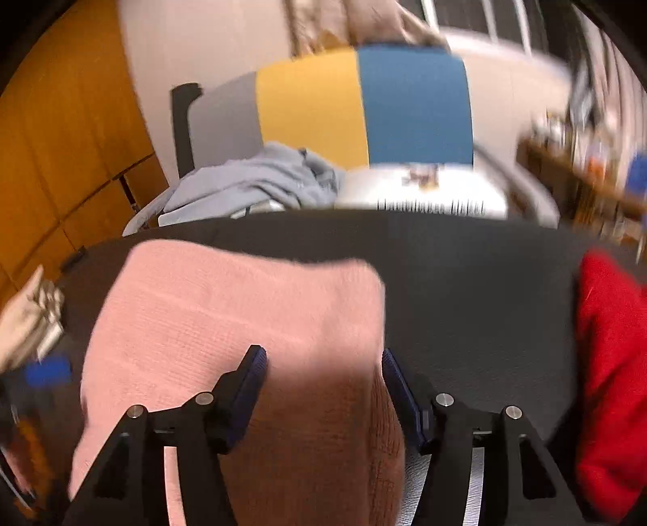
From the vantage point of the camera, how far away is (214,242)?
0.336 m

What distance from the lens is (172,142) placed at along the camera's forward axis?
1134mm

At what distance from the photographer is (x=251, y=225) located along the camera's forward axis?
347mm

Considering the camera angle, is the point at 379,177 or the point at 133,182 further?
the point at 133,182

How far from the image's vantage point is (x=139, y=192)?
107.4 centimetres

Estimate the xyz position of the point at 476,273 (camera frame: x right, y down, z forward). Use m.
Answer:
(0.147, -0.010, 0.204)

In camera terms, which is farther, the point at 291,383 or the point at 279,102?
the point at 279,102

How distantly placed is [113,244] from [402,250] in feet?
2.285

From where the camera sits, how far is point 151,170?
3.747 feet

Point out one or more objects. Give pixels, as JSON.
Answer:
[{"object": "pink garment", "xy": [242, 307]}, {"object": "red garment", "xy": [610, 364]}]

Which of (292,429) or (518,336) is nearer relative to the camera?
(292,429)

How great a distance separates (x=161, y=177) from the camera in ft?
4.057

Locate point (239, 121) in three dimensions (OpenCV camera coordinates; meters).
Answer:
(-0.322, -0.637, 0.786)

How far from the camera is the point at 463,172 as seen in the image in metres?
0.534

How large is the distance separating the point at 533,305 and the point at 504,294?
3.2 cm

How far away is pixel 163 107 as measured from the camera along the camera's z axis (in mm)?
960

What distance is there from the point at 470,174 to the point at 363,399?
0.644 metres

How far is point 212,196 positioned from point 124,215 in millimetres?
801
